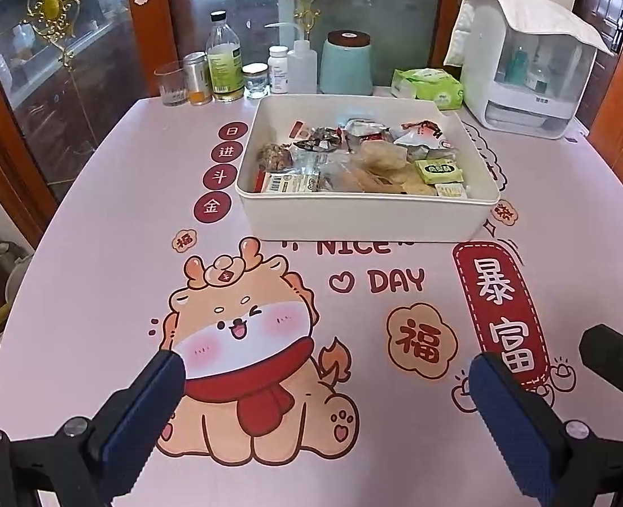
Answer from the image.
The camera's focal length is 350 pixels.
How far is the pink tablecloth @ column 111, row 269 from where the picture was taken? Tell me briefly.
0.419 m.

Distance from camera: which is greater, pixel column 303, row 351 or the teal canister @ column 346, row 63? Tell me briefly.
That would be the teal canister @ column 346, row 63.

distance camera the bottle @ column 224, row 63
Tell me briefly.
Maybe 0.615 m.

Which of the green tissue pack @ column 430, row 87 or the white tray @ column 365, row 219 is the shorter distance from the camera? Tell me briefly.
The white tray is in front.

